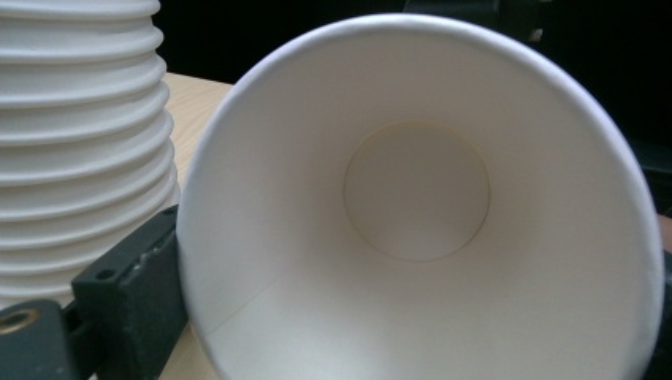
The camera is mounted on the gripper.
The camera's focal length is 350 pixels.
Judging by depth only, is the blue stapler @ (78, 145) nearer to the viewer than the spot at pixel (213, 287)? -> The camera can't see the blue stapler from here.
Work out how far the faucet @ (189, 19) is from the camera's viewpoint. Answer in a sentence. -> I can't answer that: there isn't a faucet in the photo.
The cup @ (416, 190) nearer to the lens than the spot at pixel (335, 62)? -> No
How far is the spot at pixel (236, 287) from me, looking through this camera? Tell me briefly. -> About 8.6 cm from the camera.
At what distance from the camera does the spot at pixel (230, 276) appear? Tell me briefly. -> Roughly 8.5 cm from the viewpoint.
